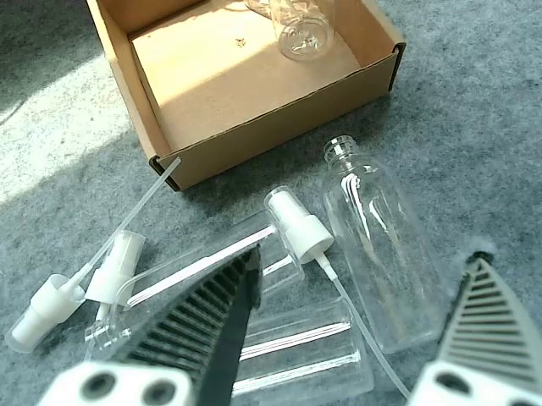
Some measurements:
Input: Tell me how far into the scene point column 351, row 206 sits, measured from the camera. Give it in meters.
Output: 0.220 meters
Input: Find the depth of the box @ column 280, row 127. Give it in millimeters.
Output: 220 millimeters
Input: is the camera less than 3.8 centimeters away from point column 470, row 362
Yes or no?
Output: No
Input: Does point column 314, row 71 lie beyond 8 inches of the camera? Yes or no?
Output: Yes
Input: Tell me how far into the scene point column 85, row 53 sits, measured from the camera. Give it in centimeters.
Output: 29.8 centimeters
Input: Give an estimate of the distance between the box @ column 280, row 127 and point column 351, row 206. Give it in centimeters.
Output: 6.2 centimeters
